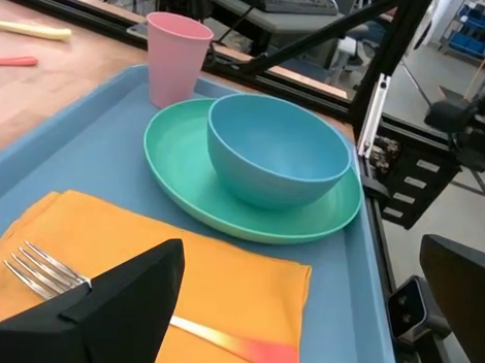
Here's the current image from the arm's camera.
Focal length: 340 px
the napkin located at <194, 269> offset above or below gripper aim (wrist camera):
Down: 100 mm
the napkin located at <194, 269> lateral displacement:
Left: 72 mm
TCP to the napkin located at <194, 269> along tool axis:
138 mm
